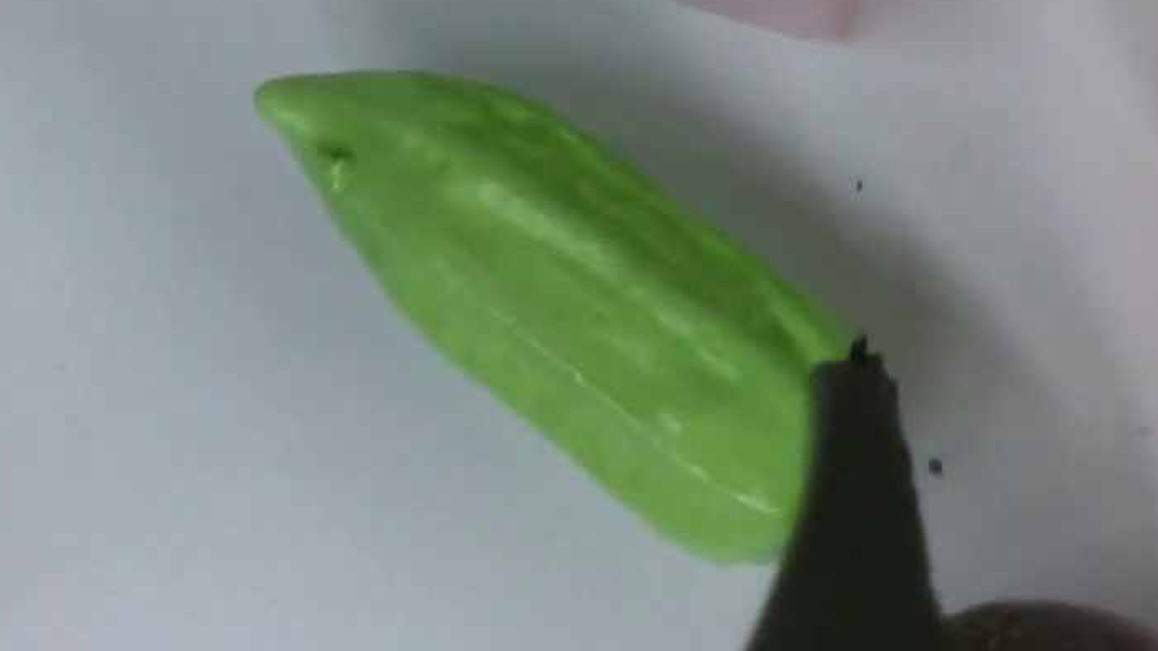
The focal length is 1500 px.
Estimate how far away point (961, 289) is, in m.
0.276
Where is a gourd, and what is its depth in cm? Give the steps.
Pixel: (617, 319)
Edges: (472, 377), (639, 172)
Apparent size = sqrt((639 - 472)**2 + (377 - 172)**2) = 264 px
Actual size ~ 4.4 cm
Distance = focal length * actual size / apparent size = 1500 * 4.4 / 264 = 25.0 cm
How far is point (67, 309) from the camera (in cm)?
31.7
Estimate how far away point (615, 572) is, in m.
0.274
